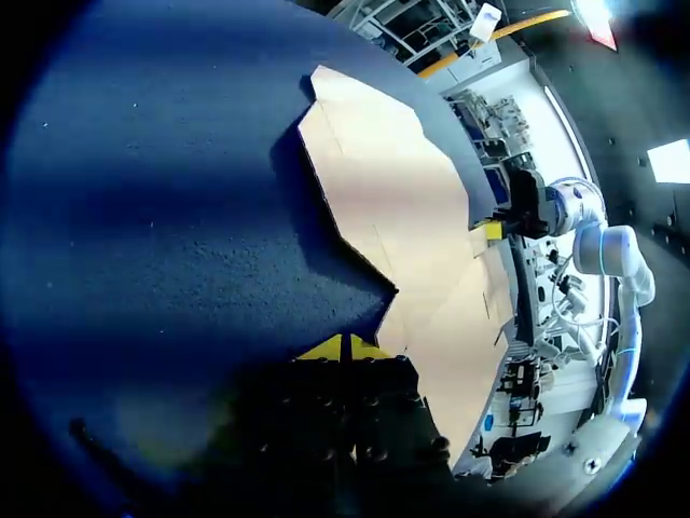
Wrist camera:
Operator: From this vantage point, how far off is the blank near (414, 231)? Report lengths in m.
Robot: 0.164
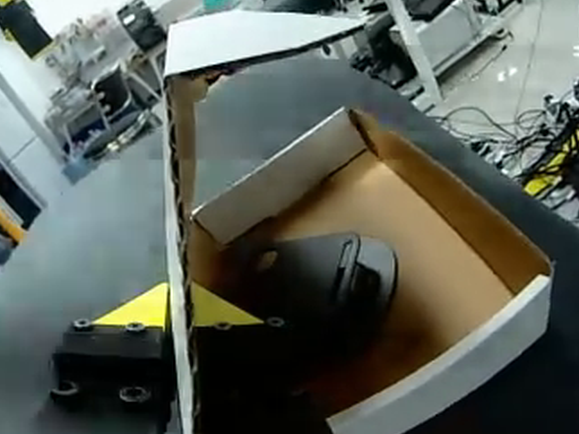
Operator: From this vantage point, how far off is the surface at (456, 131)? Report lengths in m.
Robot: 1.416
